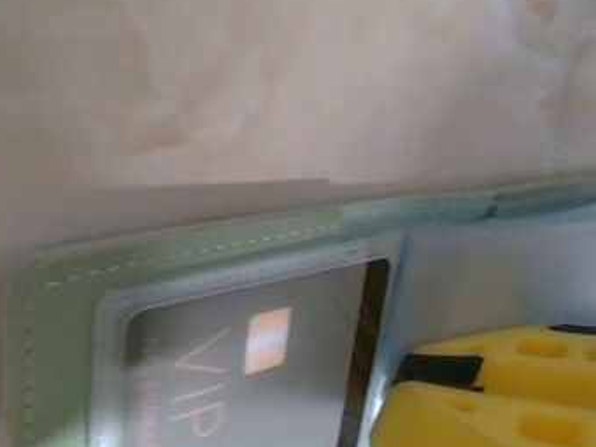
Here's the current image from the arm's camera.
Operator: Would you say the credit card at column 225, row 390 is behind the spot at pixel column 495, row 202, depth-wise, from the camera's view?
Robot: No.
Operator: I need to know which is nearer the camera, the spot at pixel column 449, row 56 or the spot at pixel column 579, row 83.
Robot: spot at pixel column 449, row 56
Operator: Which is closest to the camera between the spot at pixel column 516, row 155 and the spot at pixel column 186, row 225?
Robot: spot at pixel column 186, row 225
